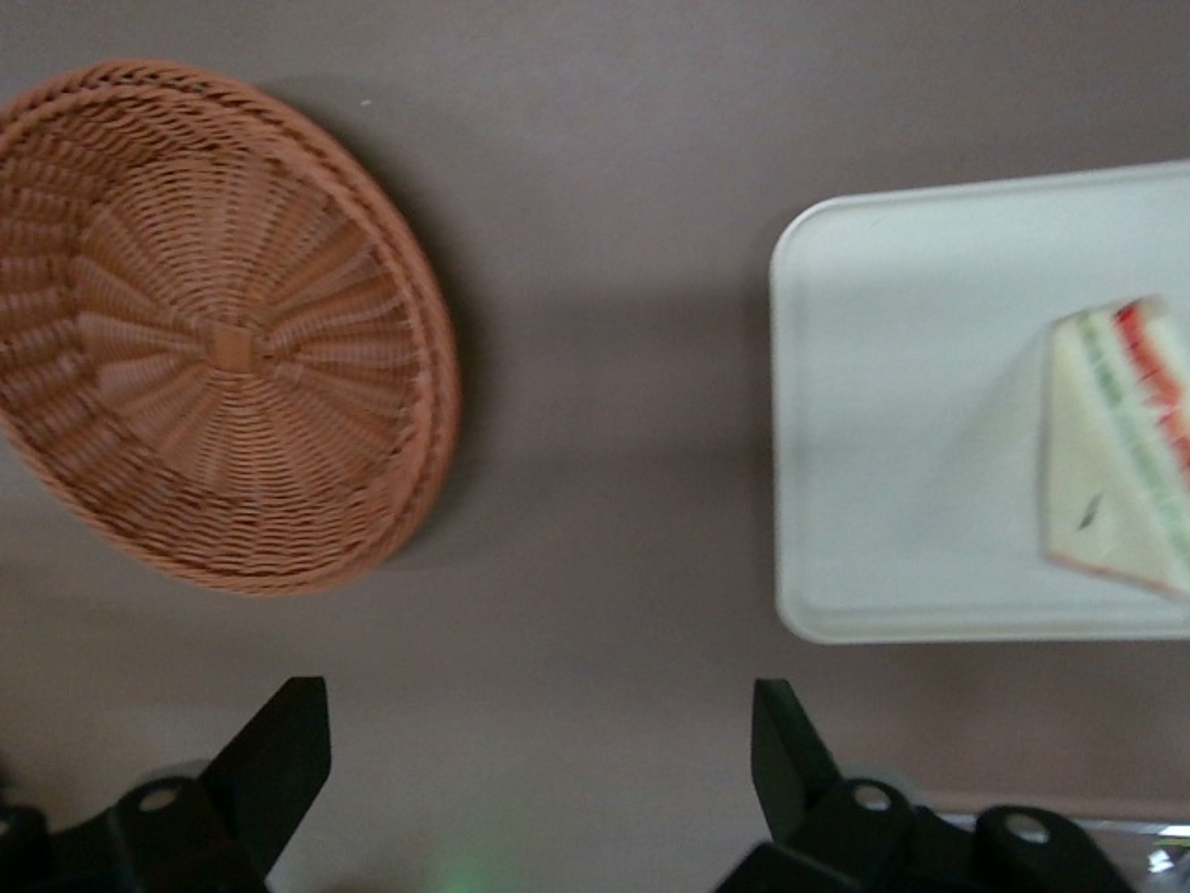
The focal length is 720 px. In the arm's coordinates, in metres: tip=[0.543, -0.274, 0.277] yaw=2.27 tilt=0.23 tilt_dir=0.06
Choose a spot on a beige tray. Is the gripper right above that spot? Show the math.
Beige tray: at (893, 408)
Spot straight below the gripper: (641, 384)
Offset right in the image: about 0.141 m
Offset up in the image: about -0.010 m
Image right, in the arm's axes = (cos(yaw), sin(yaw)) = (cos(2.27), sin(2.27)) = (-0.644, 0.765)
Image up, in the arm's axes = (-sin(yaw), cos(yaw)) = (-0.765, -0.644)
Move = offset right * image right + offset up * image up = 0.141 * (-0.644, 0.765) + (-0.010) * (-0.765, -0.644) = (-0.083, 0.114) m
New position = tip + move = (0.543, -0.274) + (-0.083, 0.114) = (0.460, -0.160) m
Distance to move = sqrt((-0.083)^2 + 0.114^2) = 0.141 m
Lined up (within 0.02 m)? 0.141 >= 0.02, so no
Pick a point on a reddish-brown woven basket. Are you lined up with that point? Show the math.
Reddish-brown woven basket: at (214, 326)
Spot straight below the gripper: (641, 384)
Offset right in the image: about -0.252 m
Offset up in the image: about 0.033 m
Image right, in the arm's axes = (cos(yaw), sin(yaw)) = (cos(2.27), sin(2.27)) = (-0.644, 0.765)
Image up, in the arm's axes = (-sin(yaw), cos(yaw)) = (-0.765, -0.644)
Move = offset right * image right + offset up * image up = -0.252 * (-0.644, 0.765) + 0.033 * (-0.765, -0.644) = (0.137, -0.214) m
New position = tip + move = (0.543, -0.274) + (0.137, -0.214) = (0.680, -0.488) m
Distance to move = sqrt(0.137^2 + (-0.214)^2) = 0.254 m
Lined up (within 0.02 m)? 0.254 >= 0.02, so no
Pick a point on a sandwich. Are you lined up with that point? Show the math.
Sandwich: at (1123, 447)
Spot straight below the gripper: (641, 384)
Offset right in the image: about 0.261 m
Offset up in the image: about -0.026 m
Image right, in the arm's axes = (cos(yaw), sin(yaw)) = (cos(2.27), sin(2.27)) = (-0.644, 0.765)
Image up, in the arm's axes = (-sin(yaw), cos(yaw)) = (-0.765, -0.644)
Move = offset right * image right + offset up * image up = 0.261 * (-0.644, 0.765) + (-0.026) * (-0.765, -0.644) = (-0.148, 0.216) m
New position = tip + move = (0.543, -0.274) + (-0.148, 0.216) = (0.395, -0.058) m
Distance to move = sqrt((-0.148)^2 + 0.216^2) = 0.262 m
Lined up (within 0.02 m)? 0.262 >= 0.02, so no
